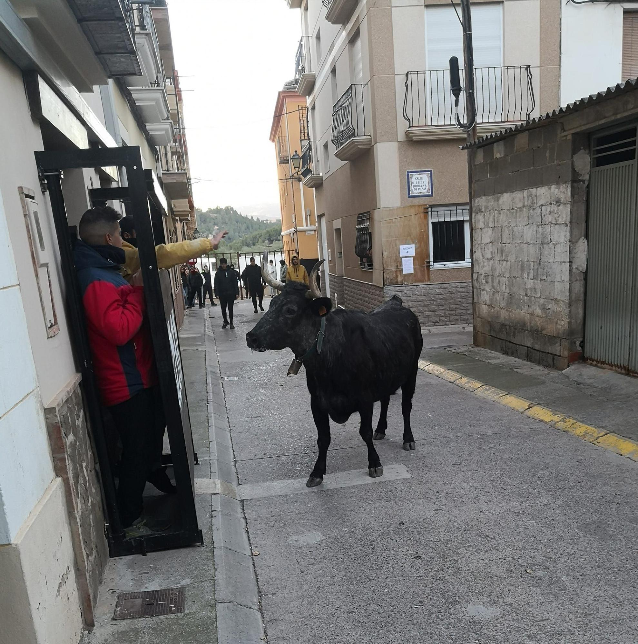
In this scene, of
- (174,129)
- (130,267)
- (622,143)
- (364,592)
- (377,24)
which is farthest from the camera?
(174,129)

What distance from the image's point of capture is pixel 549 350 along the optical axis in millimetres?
7648

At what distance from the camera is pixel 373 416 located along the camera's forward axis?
653 cm

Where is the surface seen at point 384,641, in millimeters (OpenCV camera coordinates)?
(318, 1547, 2725)

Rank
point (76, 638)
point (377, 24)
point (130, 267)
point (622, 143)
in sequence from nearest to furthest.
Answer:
point (76, 638) < point (130, 267) < point (622, 143) < point (377, 24)

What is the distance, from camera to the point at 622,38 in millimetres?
11914

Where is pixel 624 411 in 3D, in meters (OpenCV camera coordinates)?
(3.05, 0.90, 5.62)

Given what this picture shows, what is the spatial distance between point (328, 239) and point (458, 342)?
10.3 m

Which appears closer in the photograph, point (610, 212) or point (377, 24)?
point (610, 212)

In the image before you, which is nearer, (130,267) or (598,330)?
(130,267)

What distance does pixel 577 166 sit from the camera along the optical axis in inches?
275

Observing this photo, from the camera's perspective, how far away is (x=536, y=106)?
12.5 metres

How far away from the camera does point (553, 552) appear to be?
3.38m

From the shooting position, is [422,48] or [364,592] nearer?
[364,592]

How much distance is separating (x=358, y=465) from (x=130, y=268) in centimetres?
262

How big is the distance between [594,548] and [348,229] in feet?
44.3

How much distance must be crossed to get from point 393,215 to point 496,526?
9.66 metres

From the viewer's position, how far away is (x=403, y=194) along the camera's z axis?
1258cm

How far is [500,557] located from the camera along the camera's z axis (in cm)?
336

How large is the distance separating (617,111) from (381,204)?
674cm

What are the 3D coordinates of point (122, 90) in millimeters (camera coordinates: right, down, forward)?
(-3356, -3960, 9633)

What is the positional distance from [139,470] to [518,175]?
269 inches

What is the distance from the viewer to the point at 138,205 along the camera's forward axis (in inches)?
125
